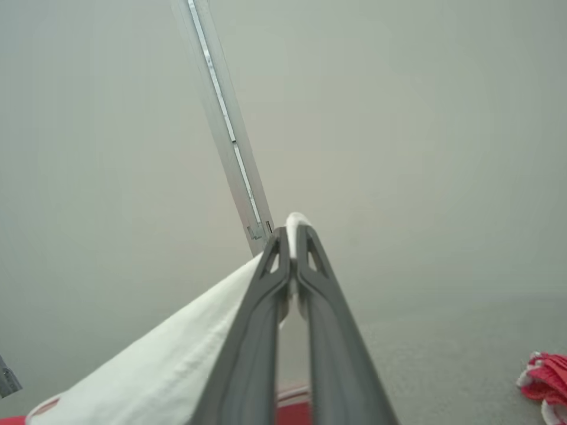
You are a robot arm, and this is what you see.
In camera coordinates, the point at (64,147) has a depth of 74 cm.
Straight-line distance, the point at (355,186) to the point at (279,28): 38 cm.
From the lens, the point at (282,105) is about 66 cm away.
Measured point to point, the point at (34,346) and the point at (64,147) are 67 cm apart.
In camera coordinates, the point at (279,28) has a depth of 62 cm.
